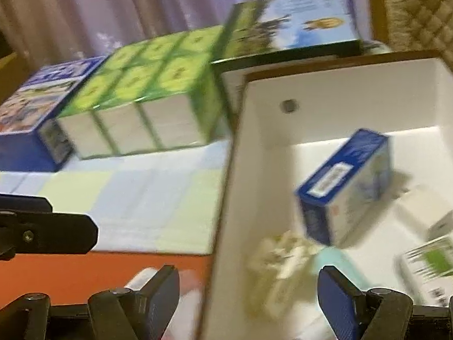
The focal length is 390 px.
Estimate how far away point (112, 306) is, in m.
0.087
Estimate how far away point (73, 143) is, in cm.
61.4
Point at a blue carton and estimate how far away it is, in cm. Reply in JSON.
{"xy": [353, 179], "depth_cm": 36.0}
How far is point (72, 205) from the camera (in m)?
0.547
